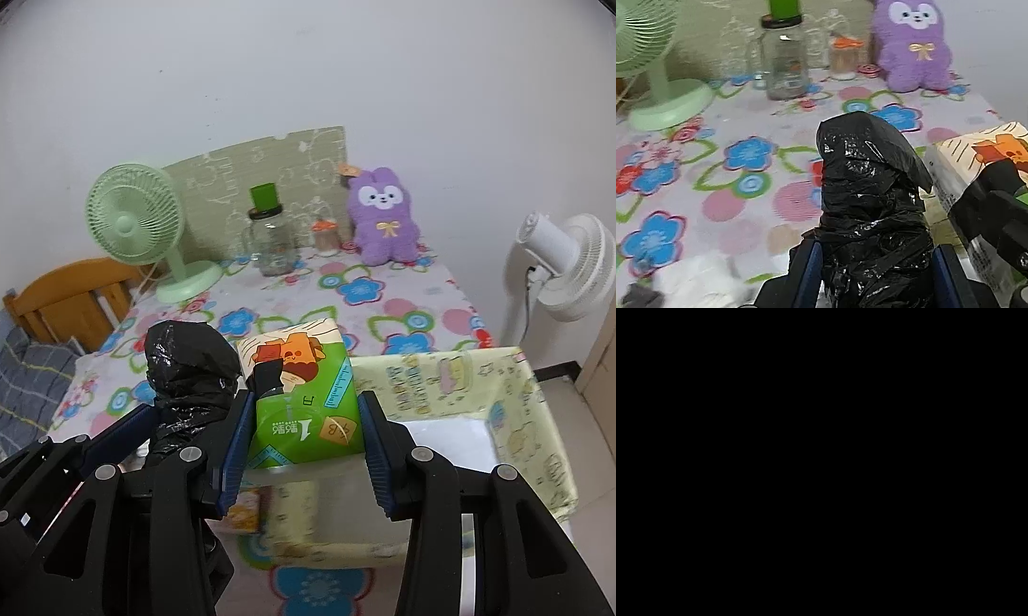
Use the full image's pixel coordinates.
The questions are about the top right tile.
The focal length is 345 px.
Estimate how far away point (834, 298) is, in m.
0.109
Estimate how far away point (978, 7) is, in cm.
68.2
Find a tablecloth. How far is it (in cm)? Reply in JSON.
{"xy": [658, 185], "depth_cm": 38.5}
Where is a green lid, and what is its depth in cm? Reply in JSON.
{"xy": [783, 2], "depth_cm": 48.1}
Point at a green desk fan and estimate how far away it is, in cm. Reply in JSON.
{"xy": [619, 23], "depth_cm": 34.2}
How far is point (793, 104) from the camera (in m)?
0.553
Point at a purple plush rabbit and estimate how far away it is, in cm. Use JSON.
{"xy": [913, 39], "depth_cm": 57.0}
